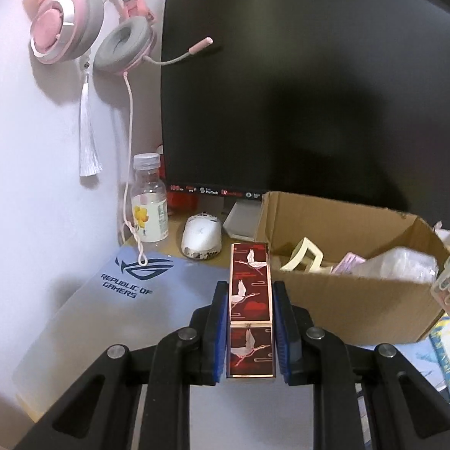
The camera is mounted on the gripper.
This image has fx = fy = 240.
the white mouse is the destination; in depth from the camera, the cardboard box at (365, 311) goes farther
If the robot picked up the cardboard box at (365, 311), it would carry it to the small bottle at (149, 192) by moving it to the left in the frame.
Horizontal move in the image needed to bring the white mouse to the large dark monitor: right.
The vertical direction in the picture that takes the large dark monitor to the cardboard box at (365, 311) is down.
